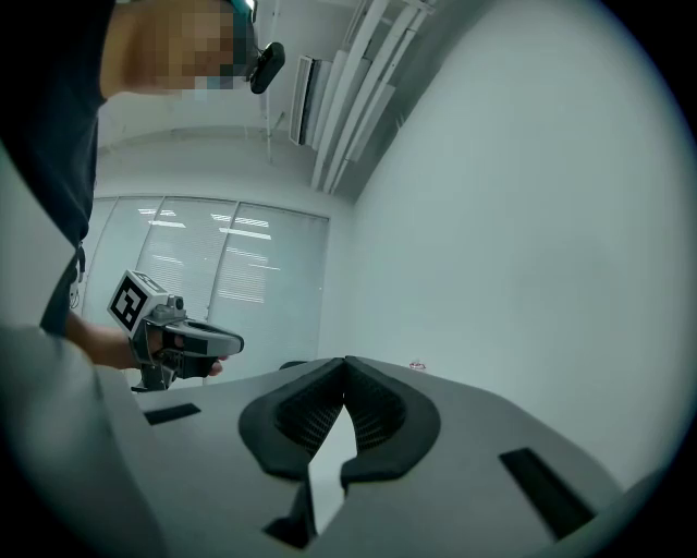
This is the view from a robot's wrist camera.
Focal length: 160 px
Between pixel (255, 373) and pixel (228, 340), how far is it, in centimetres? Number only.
160

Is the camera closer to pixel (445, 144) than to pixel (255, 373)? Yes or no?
Yes.

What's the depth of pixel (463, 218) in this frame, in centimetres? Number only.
53

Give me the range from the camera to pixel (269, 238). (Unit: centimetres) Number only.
170

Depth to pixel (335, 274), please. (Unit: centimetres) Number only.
181

